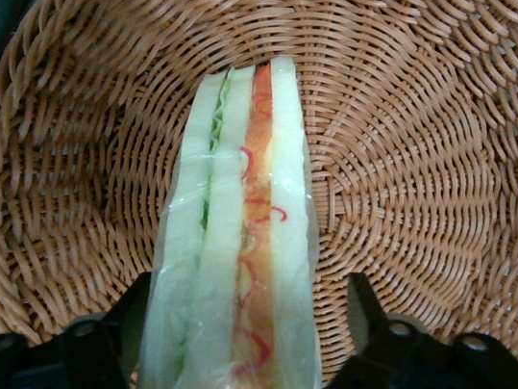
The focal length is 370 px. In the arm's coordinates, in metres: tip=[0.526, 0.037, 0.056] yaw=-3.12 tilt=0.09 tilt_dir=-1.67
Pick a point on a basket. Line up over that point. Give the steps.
Basket: at (436, 39)
Spot straight below the gripper: (256, 282)
Error right in the picture ≈ 0.094 m
Error up in the picture ≈ 0.112 m
Picture right, in the arm's axes = (cos(yaw), sin(yaw)) = (cos(-3.12), sin(-3.12)) = (-1.000, -0.022)
Picture up, in the arm's axes = (-sin(yaw), cos(yaw)) = (0.022, -1.000)
Move = error right × picture right + error up × picture up = 0.094 × (-1.000, -0.022) + 0.112 × (0.022, -1.000) = (-0.092, -0.114) m
Goal = tip + move = (0.526, 0.037) + (-0.092, -0.114) = (0.434, -0.077) m
Length of the move = √((-0.092)² + (-0.114)²) = 0.146 m
Lined up before the move (within 0.02 m)? 0.146 ≥ 0.02, so no
